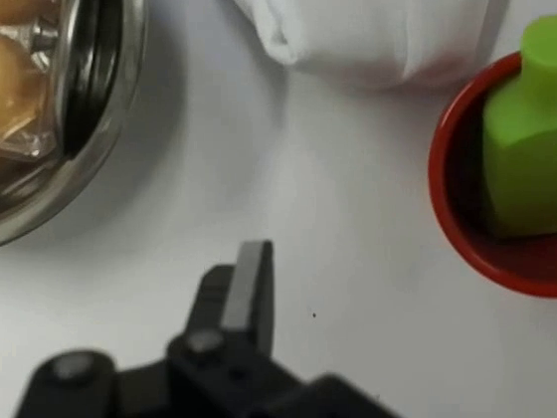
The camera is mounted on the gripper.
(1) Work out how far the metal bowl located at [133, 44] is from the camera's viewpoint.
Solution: Approx. 28.6cm
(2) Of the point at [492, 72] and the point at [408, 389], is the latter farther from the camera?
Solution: Yep
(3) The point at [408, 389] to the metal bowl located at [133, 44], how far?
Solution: Approx. 20.8cm
